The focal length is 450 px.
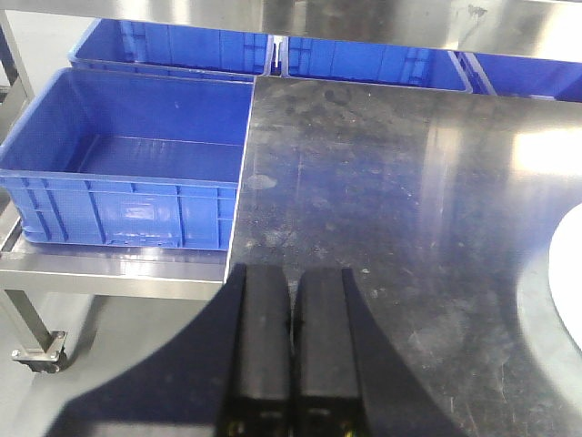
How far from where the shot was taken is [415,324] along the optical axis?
28.8cm

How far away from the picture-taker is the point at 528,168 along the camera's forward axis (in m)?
0.409

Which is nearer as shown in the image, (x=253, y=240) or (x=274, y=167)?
(x=253, y=240)

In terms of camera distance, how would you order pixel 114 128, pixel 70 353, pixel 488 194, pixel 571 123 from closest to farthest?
pixel 488 194 < pixel 571 123 < pixel 114 128 < pixel 70 353

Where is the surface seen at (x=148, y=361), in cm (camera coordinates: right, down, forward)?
(-2.2, 2.8, 7.5)

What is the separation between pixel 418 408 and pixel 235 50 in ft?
4.161

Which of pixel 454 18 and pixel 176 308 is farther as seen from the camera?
pixel 176 308

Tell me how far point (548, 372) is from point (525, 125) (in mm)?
270

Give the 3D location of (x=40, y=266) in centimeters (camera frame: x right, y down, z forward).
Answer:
(-40.2, 12.0, 76.8)

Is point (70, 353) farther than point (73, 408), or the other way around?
point (70, 353)

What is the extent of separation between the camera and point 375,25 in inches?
17.48

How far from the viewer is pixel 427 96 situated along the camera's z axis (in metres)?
0.482

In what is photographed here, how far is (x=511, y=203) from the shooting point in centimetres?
37.5

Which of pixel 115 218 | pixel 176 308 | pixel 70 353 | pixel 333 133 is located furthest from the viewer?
pixel 176 308

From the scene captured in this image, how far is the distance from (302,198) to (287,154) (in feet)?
0.180

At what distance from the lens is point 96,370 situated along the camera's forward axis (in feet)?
3.649

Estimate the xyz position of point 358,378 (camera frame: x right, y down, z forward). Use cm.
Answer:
(1.4, 3.1, 7.7)

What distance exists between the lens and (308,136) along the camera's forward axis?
42.0cm

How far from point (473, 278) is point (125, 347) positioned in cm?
104.8

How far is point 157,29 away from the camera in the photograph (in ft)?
3.985

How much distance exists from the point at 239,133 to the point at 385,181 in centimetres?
65.8

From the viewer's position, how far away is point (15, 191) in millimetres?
701
